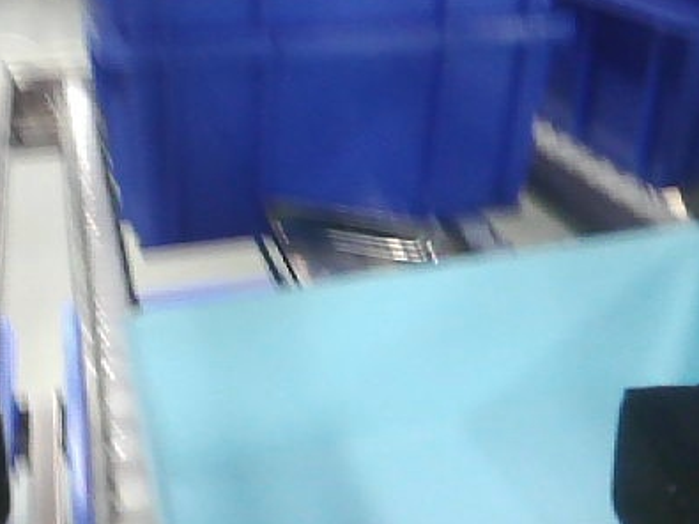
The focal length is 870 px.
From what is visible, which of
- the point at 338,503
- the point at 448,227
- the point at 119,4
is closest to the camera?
the point at 338,503

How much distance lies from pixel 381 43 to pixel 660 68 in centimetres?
25.8

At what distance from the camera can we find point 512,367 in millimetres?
481

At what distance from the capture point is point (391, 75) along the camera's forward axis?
648 mm

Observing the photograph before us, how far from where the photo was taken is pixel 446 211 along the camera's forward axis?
73.2 cm

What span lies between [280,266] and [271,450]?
0.664ft

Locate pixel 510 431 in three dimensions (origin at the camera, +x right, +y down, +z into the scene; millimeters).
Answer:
(85, 89, 478)

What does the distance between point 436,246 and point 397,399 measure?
0.225 meters

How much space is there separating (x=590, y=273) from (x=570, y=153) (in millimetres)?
410

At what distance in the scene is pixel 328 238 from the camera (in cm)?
64.9

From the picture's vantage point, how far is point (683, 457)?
0.102 m

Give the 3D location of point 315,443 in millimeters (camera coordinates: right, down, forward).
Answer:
(-18, 93, 460)

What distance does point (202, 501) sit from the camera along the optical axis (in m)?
0.426

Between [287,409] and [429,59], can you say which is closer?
[287,409]

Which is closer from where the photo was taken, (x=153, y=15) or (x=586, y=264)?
(x=586, y=264)

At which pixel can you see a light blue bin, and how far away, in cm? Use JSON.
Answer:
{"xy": [427, 427], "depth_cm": 47.7}

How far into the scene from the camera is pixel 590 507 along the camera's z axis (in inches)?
17.25

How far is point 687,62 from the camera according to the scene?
711 mm
